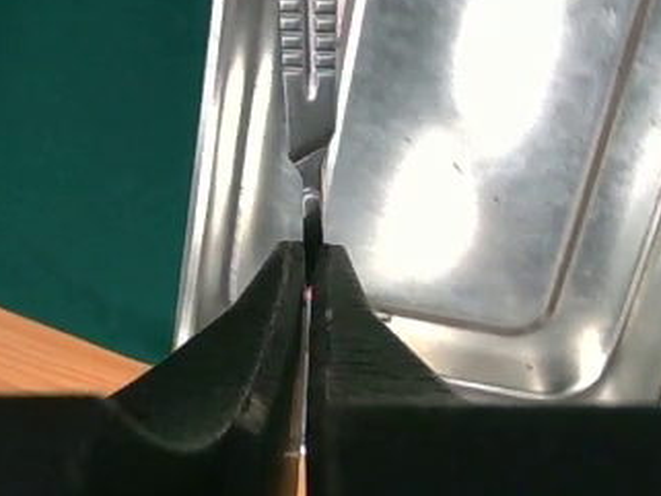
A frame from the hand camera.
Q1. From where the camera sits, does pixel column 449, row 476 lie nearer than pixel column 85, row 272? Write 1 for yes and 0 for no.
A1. 1

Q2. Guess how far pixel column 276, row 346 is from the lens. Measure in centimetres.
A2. 9.7

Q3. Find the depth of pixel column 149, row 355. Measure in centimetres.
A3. 31.7

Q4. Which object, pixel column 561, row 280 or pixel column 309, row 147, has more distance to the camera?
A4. pixel column 561, row 280

